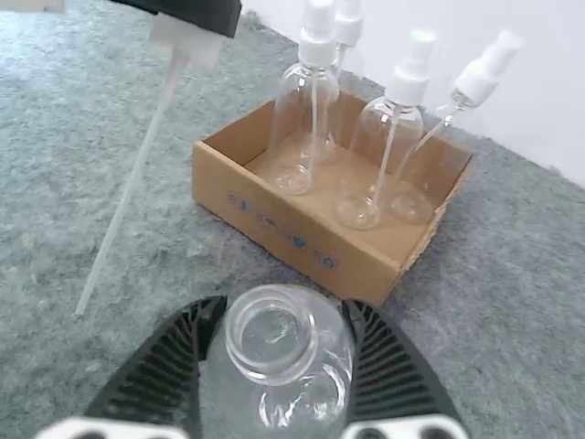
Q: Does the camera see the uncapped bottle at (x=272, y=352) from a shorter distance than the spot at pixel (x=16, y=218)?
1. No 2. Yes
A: 2. Yes
